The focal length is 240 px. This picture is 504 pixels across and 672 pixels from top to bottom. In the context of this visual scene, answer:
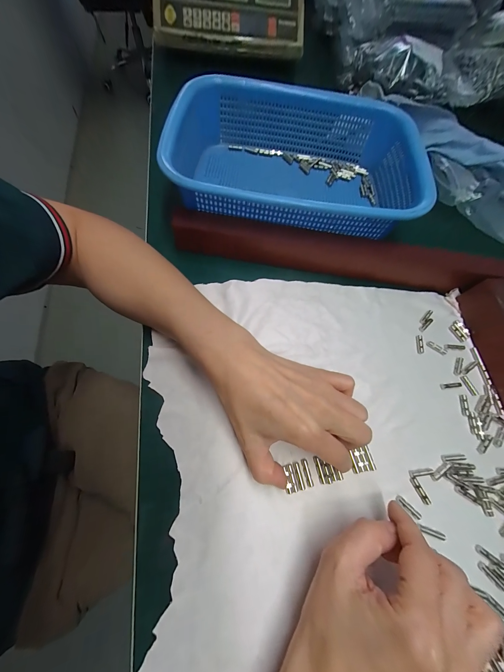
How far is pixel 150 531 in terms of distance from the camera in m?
0.18

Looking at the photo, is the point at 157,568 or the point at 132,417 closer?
the point at 157,568

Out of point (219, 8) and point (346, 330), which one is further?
point (219, 8)

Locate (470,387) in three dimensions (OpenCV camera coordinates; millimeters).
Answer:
(220, 52, 243)

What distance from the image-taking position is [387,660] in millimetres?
118

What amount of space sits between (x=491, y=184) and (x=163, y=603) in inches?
22.66

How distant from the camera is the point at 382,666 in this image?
0.12 metres

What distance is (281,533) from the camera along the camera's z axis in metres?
0.19

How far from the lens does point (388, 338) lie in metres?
0.26

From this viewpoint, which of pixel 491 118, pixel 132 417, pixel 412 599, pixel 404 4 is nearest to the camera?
pixel 412 599

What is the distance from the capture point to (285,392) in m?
0.17

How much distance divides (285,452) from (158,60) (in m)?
0.67

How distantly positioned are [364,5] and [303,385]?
0.62 meters

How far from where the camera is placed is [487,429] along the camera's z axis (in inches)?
8.94

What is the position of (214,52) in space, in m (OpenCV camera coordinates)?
(-0.064, -0.492, 0.418)

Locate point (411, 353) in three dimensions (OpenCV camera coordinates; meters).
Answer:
(0.169, 0.019, 0.255)

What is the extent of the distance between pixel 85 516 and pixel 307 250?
42.3 centimetres

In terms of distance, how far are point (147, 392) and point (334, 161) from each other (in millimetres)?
406

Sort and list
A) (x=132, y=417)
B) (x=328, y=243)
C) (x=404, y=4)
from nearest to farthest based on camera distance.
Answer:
(x=328, y=243)
(x=132, y=417)
(x=404, y=4)

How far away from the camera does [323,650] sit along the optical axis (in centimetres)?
13.3

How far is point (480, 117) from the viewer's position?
1.449 ft

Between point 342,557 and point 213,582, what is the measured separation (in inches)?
3.76
